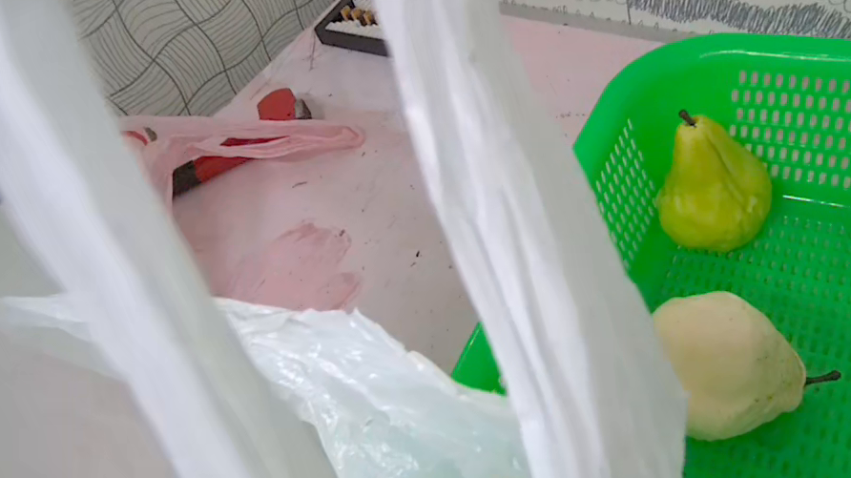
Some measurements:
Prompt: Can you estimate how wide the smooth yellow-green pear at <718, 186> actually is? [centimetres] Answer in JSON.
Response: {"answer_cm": 6.7}

